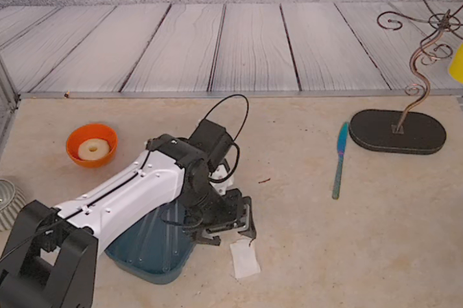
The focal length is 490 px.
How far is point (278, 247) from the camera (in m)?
0.965
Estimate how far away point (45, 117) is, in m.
1.215
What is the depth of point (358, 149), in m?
1.111
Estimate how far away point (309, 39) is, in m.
1.156
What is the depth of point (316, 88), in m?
1.265
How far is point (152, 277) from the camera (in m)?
0.902
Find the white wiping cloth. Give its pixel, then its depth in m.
(244, 259), 0.929 m
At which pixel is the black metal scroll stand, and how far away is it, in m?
(404, 131), 1.133 m
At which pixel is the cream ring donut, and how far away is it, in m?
(89, 149), 1.077 m
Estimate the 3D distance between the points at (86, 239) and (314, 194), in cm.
65.1
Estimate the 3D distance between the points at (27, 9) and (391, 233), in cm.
91.1
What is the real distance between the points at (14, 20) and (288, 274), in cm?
81.1
